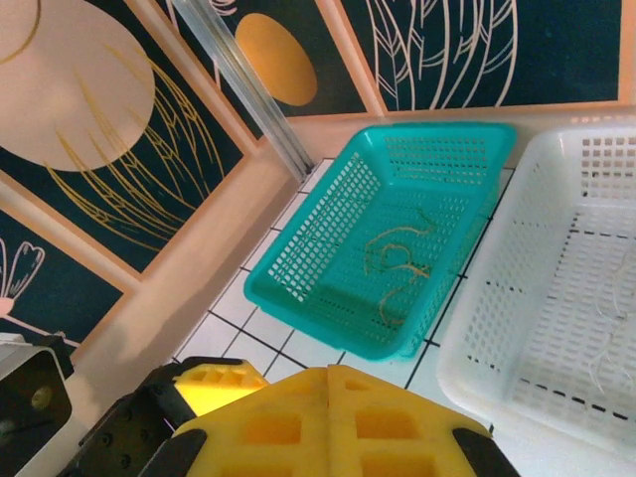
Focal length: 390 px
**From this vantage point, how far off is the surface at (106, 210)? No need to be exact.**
644 mm

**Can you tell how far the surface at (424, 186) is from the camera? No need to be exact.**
639 mm

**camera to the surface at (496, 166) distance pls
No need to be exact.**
466 mm

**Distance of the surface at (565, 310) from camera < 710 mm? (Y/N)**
Y

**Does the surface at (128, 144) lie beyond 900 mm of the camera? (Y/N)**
N

